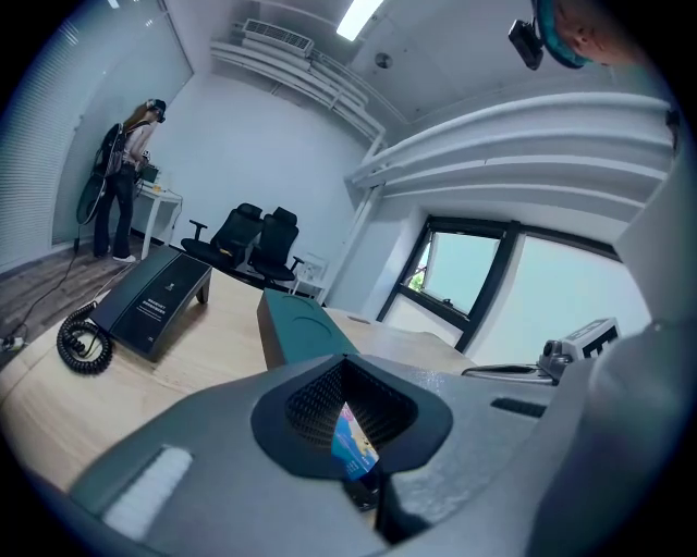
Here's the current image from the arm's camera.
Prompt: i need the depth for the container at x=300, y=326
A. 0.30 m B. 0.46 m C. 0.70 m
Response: A.

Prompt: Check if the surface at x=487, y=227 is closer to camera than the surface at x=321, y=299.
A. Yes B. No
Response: A.

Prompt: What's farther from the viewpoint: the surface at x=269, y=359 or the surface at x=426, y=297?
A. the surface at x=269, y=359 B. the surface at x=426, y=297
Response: B.

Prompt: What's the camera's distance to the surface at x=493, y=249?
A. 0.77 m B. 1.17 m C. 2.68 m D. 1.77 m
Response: B.

